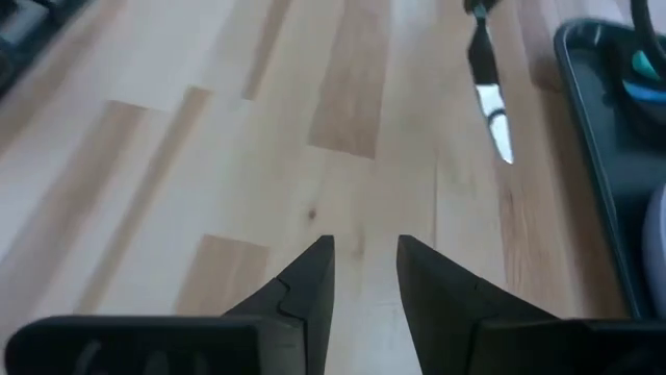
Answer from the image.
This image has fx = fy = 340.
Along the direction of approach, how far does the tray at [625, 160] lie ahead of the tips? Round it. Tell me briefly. About 6 in along the axis.
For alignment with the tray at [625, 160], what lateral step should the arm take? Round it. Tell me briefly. I'd say 8 in right.
